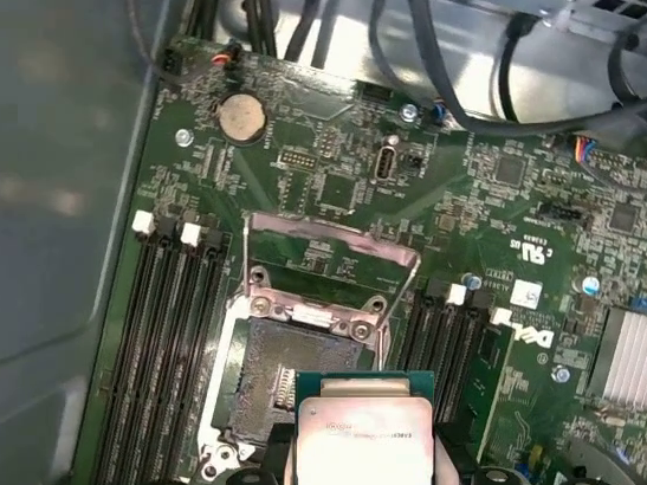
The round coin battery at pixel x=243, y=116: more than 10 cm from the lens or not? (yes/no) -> yes
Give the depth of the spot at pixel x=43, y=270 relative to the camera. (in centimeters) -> 16.3 cm or so.
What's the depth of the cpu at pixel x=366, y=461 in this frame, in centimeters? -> 14.4 cm from the camera.
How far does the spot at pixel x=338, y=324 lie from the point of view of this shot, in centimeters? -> Looks like 21.2 cm.
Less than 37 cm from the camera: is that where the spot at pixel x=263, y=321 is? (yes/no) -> yes
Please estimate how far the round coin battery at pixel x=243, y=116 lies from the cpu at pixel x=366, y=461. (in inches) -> My estimate is 5.8 in.
